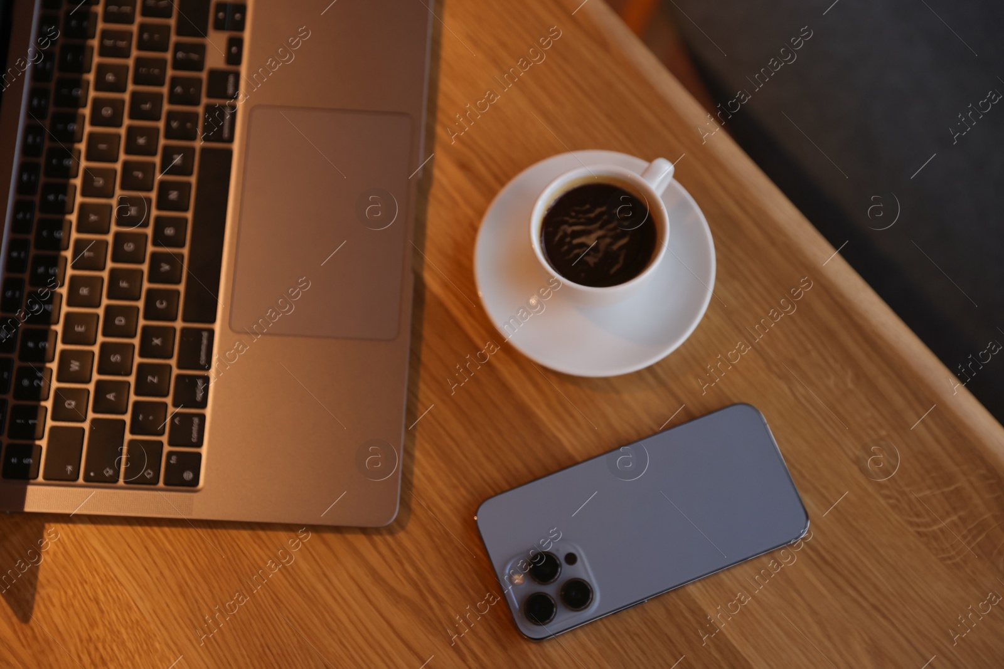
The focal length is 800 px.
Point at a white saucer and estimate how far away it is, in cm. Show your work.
Position in the image: (572, 321)
Edge pixels: (474, 259), (707, 307)
Apparent size = √((707 - 474)² + (307 - 259)²) = 238 px
Real size ≈ 12.2 cm
Distance from the camera = focal length · real size / apparent size = 800 · 12.2 / 238 = 41.0 cm
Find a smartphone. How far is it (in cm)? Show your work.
Position in the image: (642, 521)
Edge pixels: (497, 576), (786, 468)
Apparent size = √((786 - 497)² + (576 - 468)²) = 309 px
Real size ≈ 15.7 cm
Distance from the camera = focal length · real size / apparent size = 800 · 15.7 / 309 = 40.6 cm
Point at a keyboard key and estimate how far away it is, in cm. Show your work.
Position in the image: (208, 236)
Edge pixels: (198, 322), (216, 150)
Apparent size = √((216 - 198)² + (322 - 150)²) = 173 px
Real size ≈ 9.1 cm
Distance from the camera = focal length · real size / apparent size = 800 · 9.1 / 173 = 42.1 cm
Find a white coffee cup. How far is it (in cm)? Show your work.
Position in the image: (632, 185)
Edge pixels: (565, 294), (660, 157)
Apparent size = √((660 - 565)² + (294 - 157)²) = 167 px
Real size ≈ 8.0 cm
Distance from the camera = focal length · real size / apparent size = 800 · 8.0 / 167 = 38.3 cm
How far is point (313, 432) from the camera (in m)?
0.406
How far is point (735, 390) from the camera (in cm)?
42.1
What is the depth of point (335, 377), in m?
0.409
